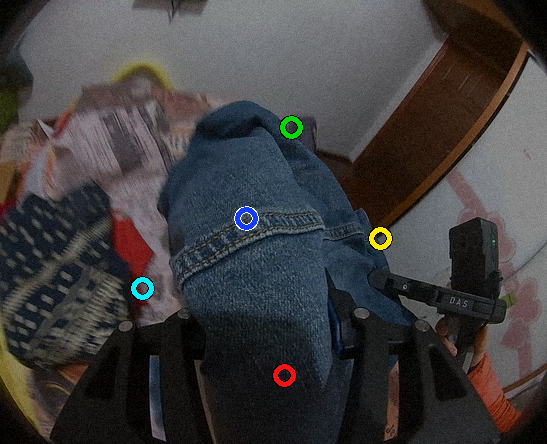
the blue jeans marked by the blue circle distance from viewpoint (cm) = 8.5
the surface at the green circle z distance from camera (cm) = 145.3
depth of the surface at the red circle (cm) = 6.2
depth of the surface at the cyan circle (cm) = 26.8
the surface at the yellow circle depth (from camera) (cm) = 128.3
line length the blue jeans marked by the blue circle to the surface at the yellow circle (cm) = 140.7
